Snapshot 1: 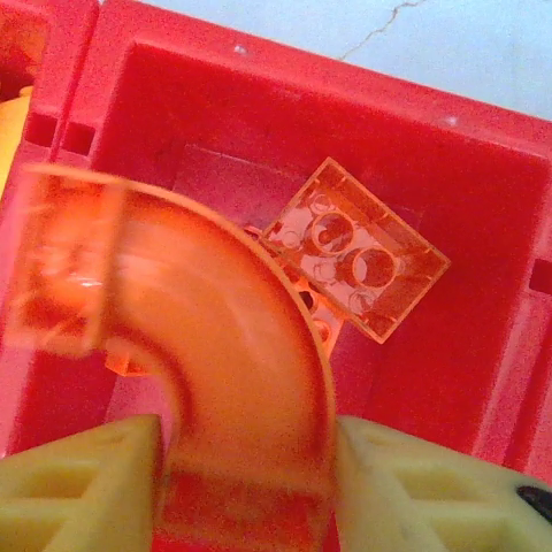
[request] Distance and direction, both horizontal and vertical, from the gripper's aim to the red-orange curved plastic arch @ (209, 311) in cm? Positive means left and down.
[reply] [+0.7, -3.2]
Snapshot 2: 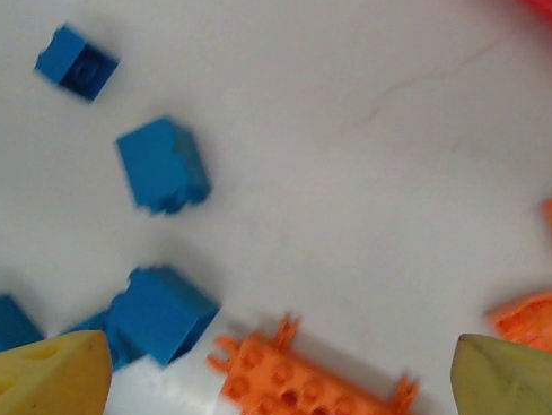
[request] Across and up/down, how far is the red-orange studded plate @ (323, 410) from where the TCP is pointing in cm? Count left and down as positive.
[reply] [-2.0, +11.0]
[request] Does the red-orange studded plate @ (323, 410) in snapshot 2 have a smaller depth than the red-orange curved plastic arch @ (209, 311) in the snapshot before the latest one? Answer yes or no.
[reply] No.
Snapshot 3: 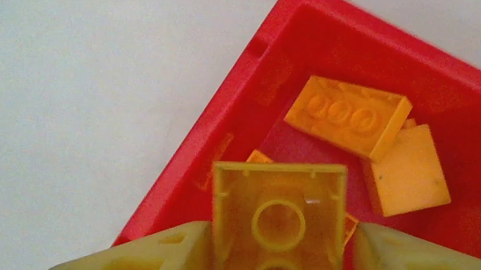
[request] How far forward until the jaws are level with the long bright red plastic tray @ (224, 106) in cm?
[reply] 4.9
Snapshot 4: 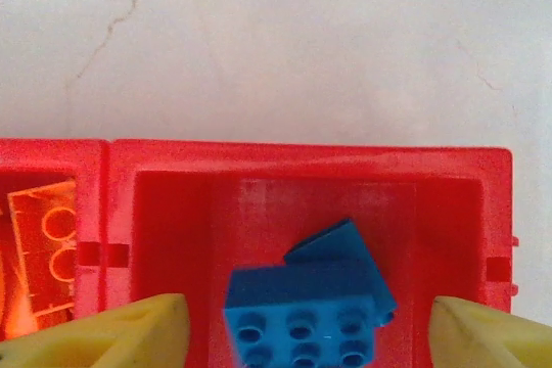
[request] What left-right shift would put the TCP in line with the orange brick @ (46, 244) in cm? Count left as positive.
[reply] +10.3
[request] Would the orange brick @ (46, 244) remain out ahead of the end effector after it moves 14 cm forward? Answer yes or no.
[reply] No.
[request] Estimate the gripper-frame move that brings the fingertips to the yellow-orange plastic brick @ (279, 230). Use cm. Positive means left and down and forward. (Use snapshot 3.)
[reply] [+0.1, -0.7, -0.4]
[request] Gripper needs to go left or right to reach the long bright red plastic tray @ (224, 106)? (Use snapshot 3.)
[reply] left
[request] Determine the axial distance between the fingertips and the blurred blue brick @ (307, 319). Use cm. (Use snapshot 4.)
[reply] 2.2
